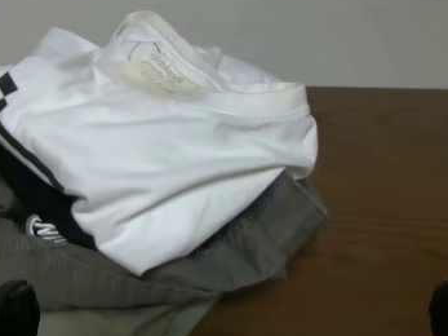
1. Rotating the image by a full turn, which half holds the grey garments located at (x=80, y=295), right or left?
left
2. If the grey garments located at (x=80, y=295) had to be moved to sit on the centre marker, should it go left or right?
right
